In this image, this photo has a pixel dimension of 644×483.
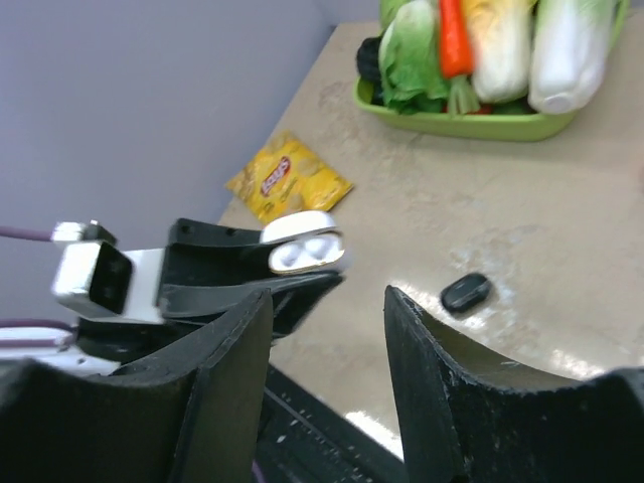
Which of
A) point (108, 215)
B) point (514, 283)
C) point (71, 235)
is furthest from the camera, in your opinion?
point (108, 215)

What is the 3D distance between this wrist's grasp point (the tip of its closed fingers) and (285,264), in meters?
0.11

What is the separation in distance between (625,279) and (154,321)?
47.8 cm

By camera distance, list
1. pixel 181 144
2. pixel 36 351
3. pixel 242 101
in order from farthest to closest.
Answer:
1. pixel 242 101
2. pixel 181 144
3. pixel 36 351

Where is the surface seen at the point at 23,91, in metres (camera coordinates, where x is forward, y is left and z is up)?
(0.563, 0.441, 0.225)

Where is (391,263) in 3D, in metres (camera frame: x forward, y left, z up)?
(0.588, -0.092, -0.023)

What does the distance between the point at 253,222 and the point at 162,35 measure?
360mm

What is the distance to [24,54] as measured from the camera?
1.816 feet

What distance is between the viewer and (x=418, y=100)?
551mm

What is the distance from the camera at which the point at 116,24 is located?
0.62 m

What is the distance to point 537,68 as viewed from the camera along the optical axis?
0.44 meters

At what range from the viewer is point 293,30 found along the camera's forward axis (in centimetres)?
86.9

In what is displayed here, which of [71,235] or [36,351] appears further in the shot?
[36,351]

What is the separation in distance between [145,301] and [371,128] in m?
0.55

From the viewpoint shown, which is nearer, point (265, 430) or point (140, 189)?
point (265, 430)

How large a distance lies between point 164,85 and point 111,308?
1.886ft

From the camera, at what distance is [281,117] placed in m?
0.86

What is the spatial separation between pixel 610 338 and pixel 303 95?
70.9 cm

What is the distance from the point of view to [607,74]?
1.762 feet

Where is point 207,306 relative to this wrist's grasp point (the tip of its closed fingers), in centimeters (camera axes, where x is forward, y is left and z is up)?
(11.4, 8.0, -2.1)

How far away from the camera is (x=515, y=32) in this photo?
1.575ft

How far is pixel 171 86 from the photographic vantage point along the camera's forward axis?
71.2 cm

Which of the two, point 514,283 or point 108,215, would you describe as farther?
point 108,215

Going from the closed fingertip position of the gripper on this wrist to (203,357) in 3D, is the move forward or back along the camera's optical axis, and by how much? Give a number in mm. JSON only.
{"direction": "back", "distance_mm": 68}

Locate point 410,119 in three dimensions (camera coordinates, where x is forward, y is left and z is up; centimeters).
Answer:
(60.5, -12.3, 19.6)

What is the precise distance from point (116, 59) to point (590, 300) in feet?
2.50

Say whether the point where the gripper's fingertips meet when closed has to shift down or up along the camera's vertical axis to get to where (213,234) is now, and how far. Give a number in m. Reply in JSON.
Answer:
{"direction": "up", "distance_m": 0.027}
